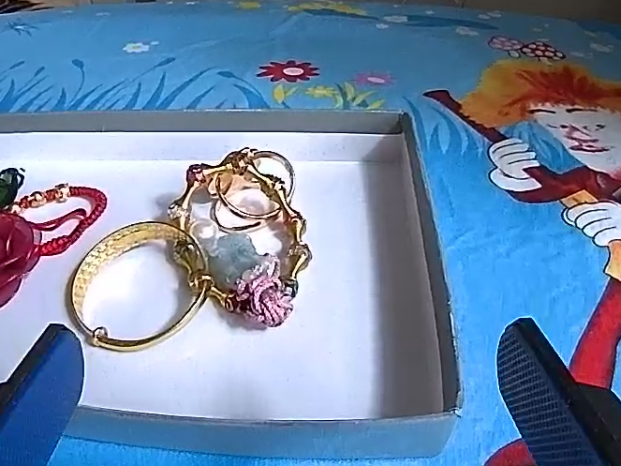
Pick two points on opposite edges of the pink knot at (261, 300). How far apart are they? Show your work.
Physical span ≈ 2.3 cm
Edge pixels: (250, 270), (272, 326)
Span in the image = sqrt((272 - 250)^2 + (326 - 270)^2) = 60 px
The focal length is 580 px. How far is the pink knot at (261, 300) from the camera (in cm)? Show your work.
Distance from the camera = focal length * physical span / span in the image = 580 * 2.3 / 60 = 22.2 cm
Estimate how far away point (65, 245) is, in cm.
25.6
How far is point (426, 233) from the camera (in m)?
0.233
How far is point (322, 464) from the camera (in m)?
0.178
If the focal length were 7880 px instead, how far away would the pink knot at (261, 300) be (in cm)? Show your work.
Distance from the camera = focal length * physical span / span in the image = 7880 * 2.3 / 60 = 302.1 cm
